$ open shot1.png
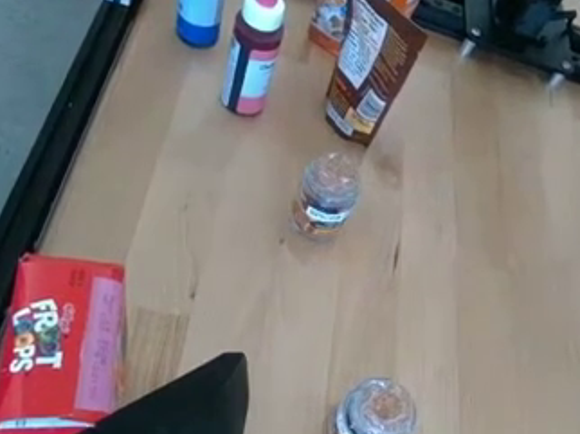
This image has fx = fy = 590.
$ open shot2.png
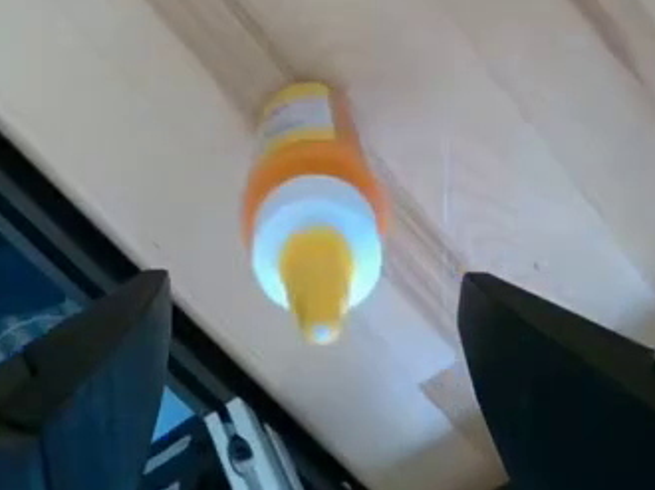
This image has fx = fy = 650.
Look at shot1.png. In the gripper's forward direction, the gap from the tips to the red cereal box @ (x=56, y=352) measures 0.10 metres.
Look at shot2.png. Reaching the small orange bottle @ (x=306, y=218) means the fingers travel 0.00 metres left, 0.00 metres up and 0.03 metres forward.
